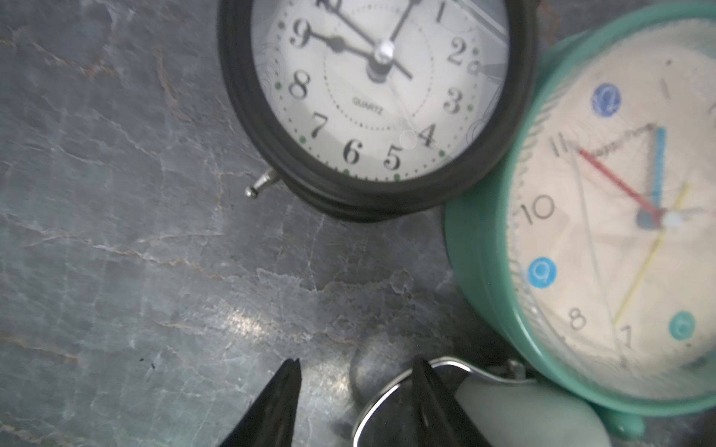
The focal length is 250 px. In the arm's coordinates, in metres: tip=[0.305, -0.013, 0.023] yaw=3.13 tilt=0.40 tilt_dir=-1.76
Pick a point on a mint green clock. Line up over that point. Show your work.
Mint green clock: pixel (580, 238)
Going straight down, the gripper lands at: (352, 339)
Offset right in the image ≈ 0.076 m
Offset up in the image ≈ 0.047 m
Image right, in the arm's axes = (cos(yaw), sin(yaw)) = (cos(3.13), sin(3.13)) = (-1.000, 0.012)
Image up, in the arm's axes = (-sin(yaw), cos(yaw)) = (-0.012, -1.000)
Move = offset right × image right + offset up × image up = 0.076 × (-1.000, 0.012) + 0.047 × (-0.012, -1.000) = (-0.077, -0.046) m
Goal = tip + move = (0.305, -0.013) + (-0.077, -0.046) = (0.228, -0.059) m
Distance to move = √((-0.077)² + (-0.046)²) = 0.090 m
Lined up to begin with (within 0.02 m)? 0.090 ≥ 0.02, so no
